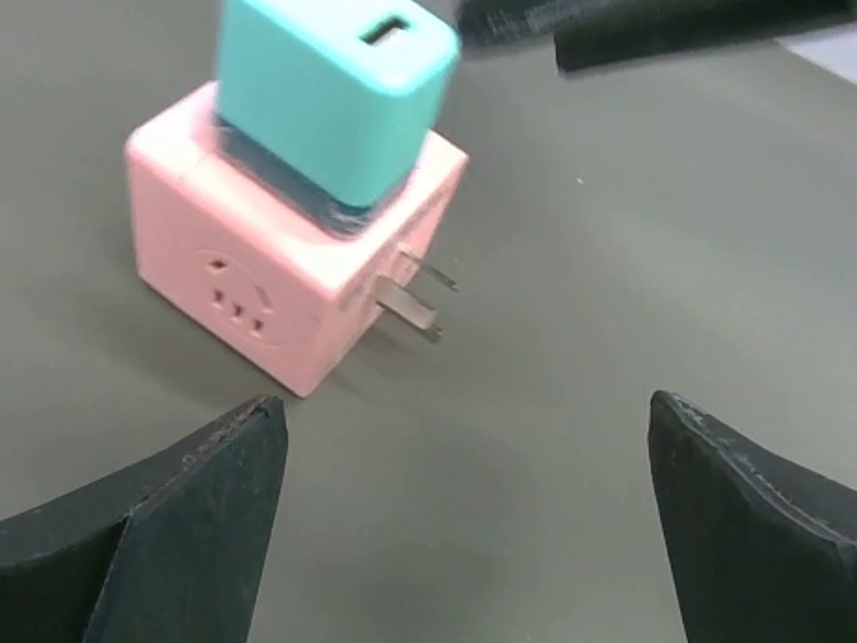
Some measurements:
Query: Which way must you shift to be aligned with the pink socket cube at pixel x=287, y=290: left or right? Return JSON.
Result: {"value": "left"}
Query: How far is the teal plug at pixel x=331, y=65 displaced sideways from the gripper fingers? (Unit: cm) Return JSON. Count right as positive.
Result: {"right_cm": -2.4}
Query: Going 2 cm along the direction the fingers point: short of the teal plug at pixel x=331, y=65 still? Return JSON.
Result: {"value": true}
Query: how far do I still have to push forward to be even with the pink socket cube at pixel x=287, y=290
(Unit: cm) Return JSON.
Result: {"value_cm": 3.0}
